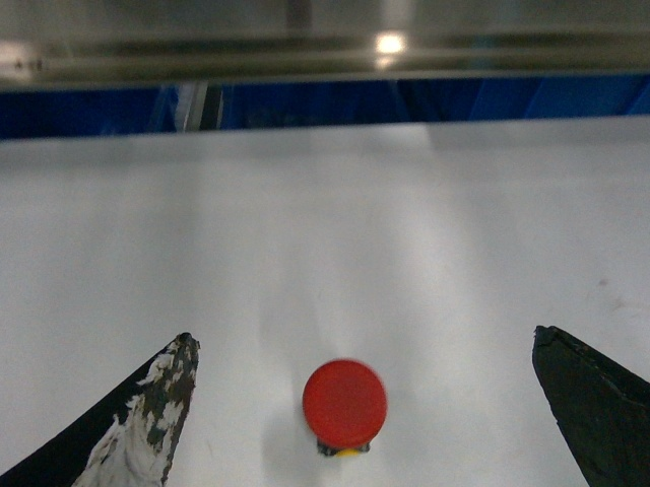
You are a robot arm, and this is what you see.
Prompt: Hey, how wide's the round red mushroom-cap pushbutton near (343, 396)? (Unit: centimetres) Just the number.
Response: 3.6

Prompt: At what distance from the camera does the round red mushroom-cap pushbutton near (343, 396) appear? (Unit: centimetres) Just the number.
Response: 18.0

